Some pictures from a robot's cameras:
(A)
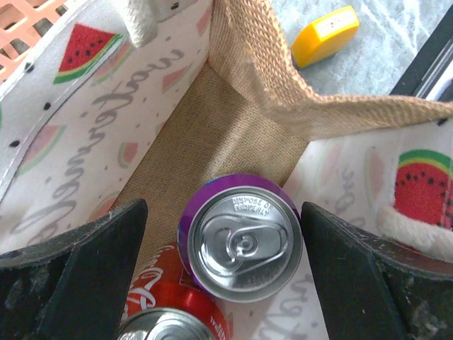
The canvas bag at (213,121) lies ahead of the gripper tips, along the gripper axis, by 4.1 in.
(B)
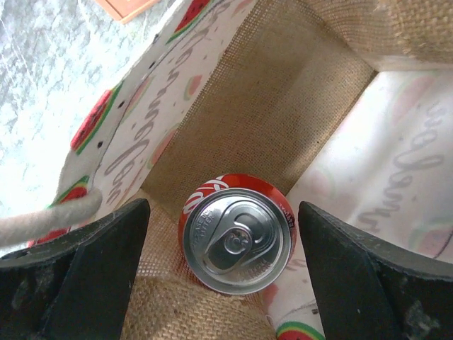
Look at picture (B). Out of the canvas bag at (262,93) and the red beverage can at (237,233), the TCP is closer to the red beverage can.
